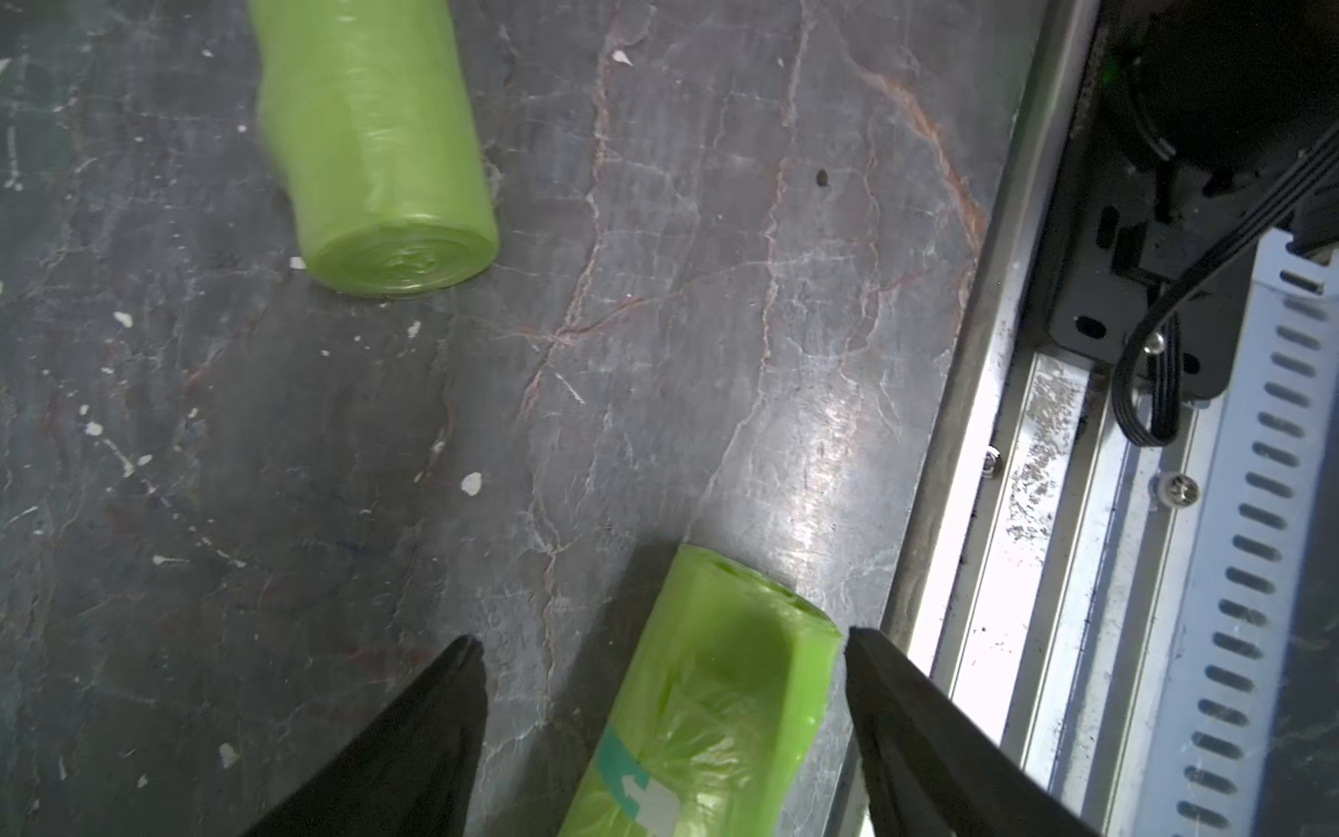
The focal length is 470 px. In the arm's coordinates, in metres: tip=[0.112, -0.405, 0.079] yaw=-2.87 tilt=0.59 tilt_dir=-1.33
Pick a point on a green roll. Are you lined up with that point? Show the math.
Green roll: pixel (365, 97)
Where the gripper would land: (665, 614)
Error right in the picture ≈ -0.081 m
Error up in the picture ≈ 0.128 m
Picture right, in the arm's axes = (cos(yaw), sin(yaw)) = (cos(-2.87), sin(-2.87)) = (-0.963, -0.268)
Picture up, in the arm's axes = (-sin(yaw), cos(yaw)) = (0.268, -0.963)
Move = error right · picture right + error up · picture up = -0.081 · (-0.963, -0.268) + 0.128 · (0.268, -0.963) = (0.112, -0.102) m
New position = tip + move = (0.112, -0.405) + (0.112, -0.102) = (0.224, -0.507) m
Distance to move = √(0.112² + (-0.102)²) = 0.151 m
Lined up (within 0.02 m)? 0.151 ≥ 0.02, so no
